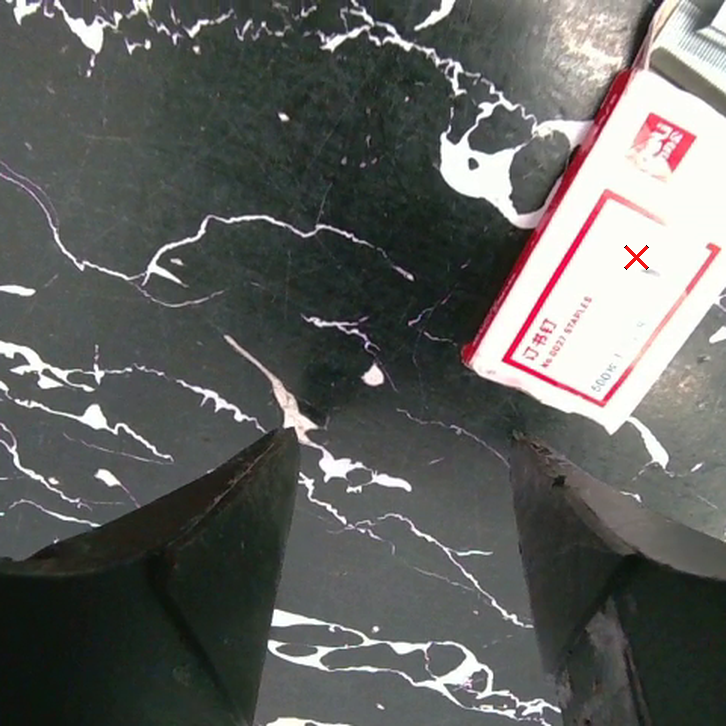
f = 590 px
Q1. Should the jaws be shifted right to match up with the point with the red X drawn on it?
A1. Yes

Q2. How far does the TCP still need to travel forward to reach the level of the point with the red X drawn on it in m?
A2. 0.013 m

